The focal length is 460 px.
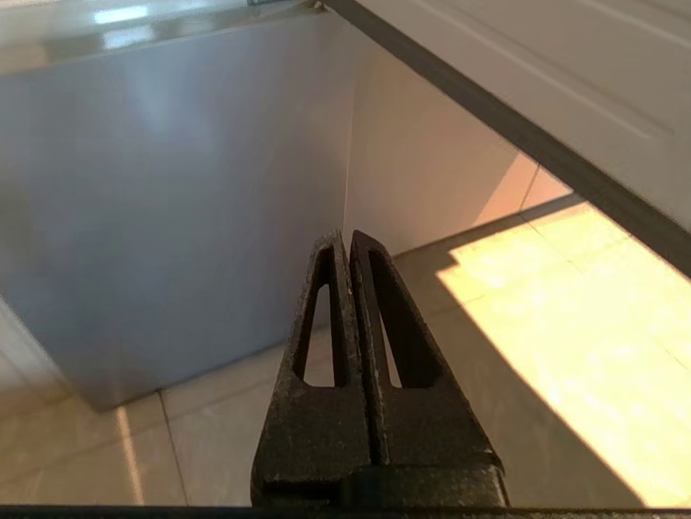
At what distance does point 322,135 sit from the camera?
2.507 feet

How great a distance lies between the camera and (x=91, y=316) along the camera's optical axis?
77.7 centimetres

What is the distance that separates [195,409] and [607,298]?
3.668 ft

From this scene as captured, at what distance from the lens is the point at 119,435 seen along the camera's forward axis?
0.97 meters

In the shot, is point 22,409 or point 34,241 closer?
point 34,241

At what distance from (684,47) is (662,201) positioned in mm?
93

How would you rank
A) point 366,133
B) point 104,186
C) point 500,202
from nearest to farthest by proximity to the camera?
point 104,186, point 366,133, point 500,202

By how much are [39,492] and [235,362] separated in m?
0.47

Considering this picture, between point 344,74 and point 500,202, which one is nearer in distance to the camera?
point 344,74

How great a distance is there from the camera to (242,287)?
0.92 meters

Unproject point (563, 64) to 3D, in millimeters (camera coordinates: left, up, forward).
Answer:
(-151, 136, 335)

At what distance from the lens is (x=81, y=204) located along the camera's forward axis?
63.1cm

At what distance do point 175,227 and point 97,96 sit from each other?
0.797 ft

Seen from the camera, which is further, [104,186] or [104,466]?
[104,466]

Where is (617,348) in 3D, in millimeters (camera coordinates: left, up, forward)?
(-680, -224, 1215)

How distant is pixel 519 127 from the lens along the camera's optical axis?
391 millimetres

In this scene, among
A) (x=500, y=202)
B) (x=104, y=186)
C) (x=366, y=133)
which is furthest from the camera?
(x=500, y=202)

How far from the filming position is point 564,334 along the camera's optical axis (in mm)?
1235

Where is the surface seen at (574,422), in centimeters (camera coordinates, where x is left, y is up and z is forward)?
(-51.3, -36.8, 108.2)

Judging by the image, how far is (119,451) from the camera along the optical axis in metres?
0.94

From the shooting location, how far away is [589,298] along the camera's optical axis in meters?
1.31

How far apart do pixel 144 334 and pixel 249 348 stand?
0.27m

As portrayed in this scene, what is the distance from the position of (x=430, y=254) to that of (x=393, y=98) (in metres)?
0.60
